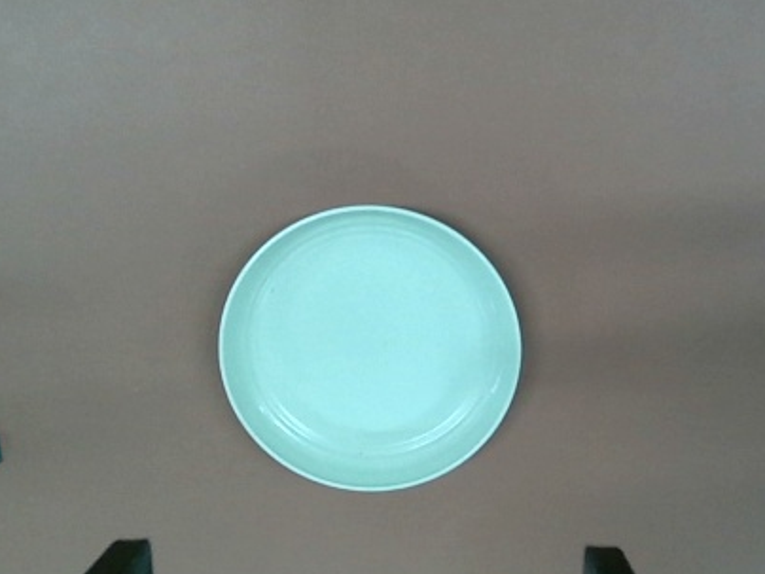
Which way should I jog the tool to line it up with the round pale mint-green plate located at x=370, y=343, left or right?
My answer: left.
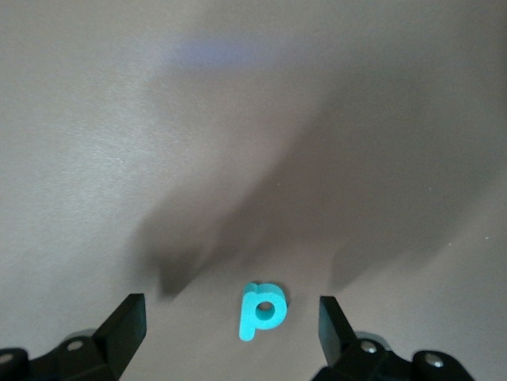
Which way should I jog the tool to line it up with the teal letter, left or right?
My answer: right.
